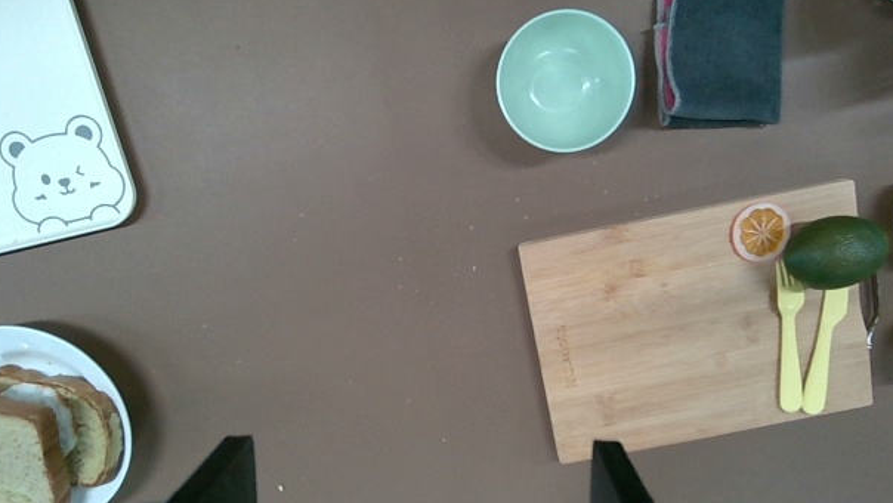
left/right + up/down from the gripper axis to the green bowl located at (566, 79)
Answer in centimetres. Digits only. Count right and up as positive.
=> (+10.7, +17.0)
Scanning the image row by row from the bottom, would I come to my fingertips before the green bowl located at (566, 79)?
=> yes
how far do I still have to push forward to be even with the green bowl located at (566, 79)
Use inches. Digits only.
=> 15.2
